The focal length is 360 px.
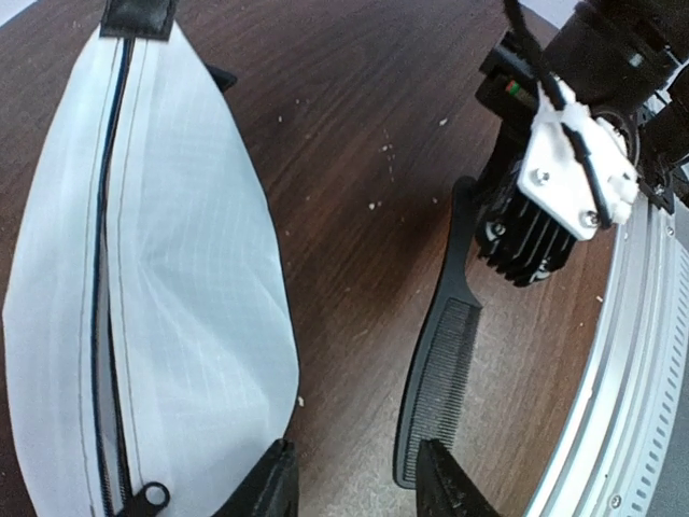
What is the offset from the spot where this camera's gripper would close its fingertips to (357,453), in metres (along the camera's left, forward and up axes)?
(-0.001, 0.077, -0.042)

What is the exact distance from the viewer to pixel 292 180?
21.7cm

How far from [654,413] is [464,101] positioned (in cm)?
30.6

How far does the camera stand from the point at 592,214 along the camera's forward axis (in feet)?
0.371

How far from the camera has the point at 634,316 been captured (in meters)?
0.237

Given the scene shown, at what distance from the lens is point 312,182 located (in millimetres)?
219

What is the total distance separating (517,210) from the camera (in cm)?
11.8

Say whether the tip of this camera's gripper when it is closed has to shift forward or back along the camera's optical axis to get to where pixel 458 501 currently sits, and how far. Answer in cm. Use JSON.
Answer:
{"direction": "back", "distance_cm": 3.2}

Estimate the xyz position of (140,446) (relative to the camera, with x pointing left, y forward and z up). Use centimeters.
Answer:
(6.1, 8.4, -5.1)

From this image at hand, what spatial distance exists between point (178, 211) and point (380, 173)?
14.7 centimetres

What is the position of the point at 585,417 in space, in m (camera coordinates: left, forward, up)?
(-0.159, 0.200, -0.101)

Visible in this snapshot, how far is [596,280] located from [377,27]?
11.75 inches

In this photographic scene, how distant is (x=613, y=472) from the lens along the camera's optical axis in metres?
0.186

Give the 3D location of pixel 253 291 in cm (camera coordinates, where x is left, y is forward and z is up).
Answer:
(3.8, 13.4, -0.8)

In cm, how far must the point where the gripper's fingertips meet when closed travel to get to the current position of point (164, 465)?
5.6

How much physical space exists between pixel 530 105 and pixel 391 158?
0.108 meters

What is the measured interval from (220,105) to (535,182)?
12.2 cm

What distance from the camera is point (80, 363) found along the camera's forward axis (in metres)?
0.085

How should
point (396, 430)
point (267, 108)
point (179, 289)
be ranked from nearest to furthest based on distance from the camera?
point (179, 289), point (396, 430), point (267, 108)

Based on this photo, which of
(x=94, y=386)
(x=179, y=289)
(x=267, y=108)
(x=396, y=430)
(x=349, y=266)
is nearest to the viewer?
(x=94, y=386)

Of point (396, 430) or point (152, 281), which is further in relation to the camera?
point (396, 430)

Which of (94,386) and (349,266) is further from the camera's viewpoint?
(349,266)

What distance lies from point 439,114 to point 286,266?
0.567 feet

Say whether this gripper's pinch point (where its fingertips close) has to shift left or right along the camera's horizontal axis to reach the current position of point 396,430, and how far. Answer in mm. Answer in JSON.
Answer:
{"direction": "right", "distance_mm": 22}

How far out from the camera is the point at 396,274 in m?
0.209

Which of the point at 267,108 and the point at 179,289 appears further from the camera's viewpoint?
the point at 267,108

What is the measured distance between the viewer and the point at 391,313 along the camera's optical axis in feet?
0.656
